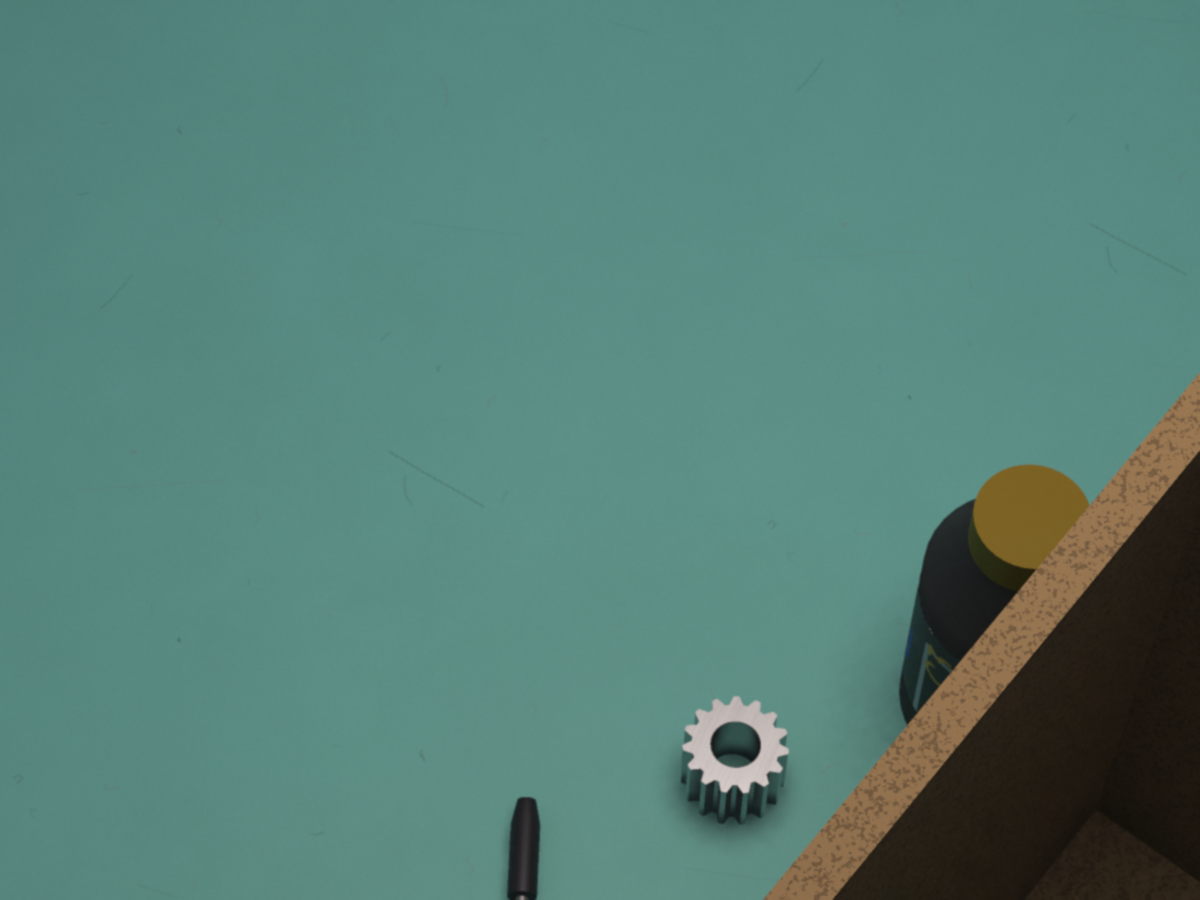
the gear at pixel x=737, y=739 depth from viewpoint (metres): 0.918
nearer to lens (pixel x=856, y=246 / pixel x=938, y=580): pixel x=938, y=580
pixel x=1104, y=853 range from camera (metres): 0.910
